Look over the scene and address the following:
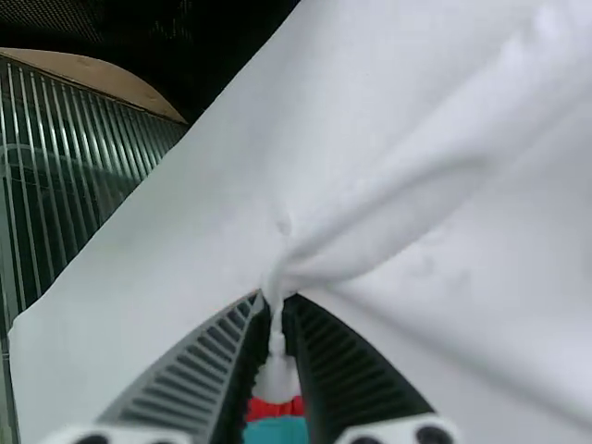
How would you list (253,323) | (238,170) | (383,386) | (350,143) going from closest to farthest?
(383,386)
(253,323)
(350,143)
(238,170)

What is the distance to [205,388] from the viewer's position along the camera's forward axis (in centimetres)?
8.7

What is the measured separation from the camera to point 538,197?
0.691 feet

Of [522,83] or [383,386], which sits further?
[522,83]

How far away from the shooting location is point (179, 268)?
36.2cm

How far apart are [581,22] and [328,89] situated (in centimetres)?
15.3

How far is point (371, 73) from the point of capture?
28.5 cm

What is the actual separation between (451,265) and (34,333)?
0.489 metres

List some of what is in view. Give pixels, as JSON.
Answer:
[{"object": "white shirt", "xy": [388, 186]}]

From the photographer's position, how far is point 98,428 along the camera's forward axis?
0.241ft

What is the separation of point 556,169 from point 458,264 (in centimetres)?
6.6

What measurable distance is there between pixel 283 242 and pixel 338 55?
142 millimetres

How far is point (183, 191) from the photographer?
0.378m

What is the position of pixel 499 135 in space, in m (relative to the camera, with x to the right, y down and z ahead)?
(0.102, -0.044, 0.212)

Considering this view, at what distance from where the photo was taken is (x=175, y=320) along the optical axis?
13.95 inches

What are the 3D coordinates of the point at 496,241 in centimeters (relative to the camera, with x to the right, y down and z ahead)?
(10.3, 1.0, 21.6)

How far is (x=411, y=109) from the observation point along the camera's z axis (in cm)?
26.3

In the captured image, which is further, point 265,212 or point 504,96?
point 265,212
